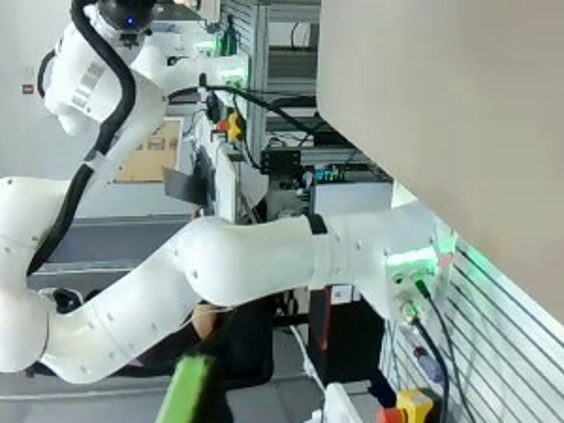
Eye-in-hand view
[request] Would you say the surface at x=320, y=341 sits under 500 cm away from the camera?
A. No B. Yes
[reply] B
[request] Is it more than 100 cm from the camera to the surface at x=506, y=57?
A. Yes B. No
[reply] B
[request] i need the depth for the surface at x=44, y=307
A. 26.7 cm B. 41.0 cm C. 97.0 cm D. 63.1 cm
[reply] C
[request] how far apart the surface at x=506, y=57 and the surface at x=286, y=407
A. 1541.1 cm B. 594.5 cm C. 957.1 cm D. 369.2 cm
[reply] D
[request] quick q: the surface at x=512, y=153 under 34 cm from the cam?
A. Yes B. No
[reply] B
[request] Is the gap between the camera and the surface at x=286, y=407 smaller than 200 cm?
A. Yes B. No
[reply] B
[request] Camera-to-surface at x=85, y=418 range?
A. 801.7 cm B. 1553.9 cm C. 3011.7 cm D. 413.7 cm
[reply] D
